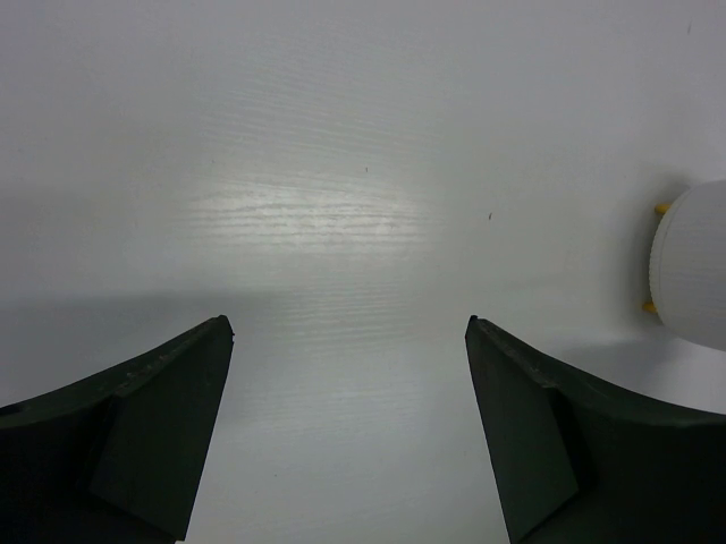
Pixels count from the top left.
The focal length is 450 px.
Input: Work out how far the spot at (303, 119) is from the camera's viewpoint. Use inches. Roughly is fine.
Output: about 10in
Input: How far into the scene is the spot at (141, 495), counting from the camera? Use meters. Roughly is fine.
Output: about 0.09m
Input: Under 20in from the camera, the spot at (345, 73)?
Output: yes
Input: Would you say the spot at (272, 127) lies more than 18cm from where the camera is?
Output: yes
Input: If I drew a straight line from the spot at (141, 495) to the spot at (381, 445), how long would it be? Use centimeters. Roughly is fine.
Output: about 22cm
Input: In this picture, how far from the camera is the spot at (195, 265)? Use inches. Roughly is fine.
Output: about 9in
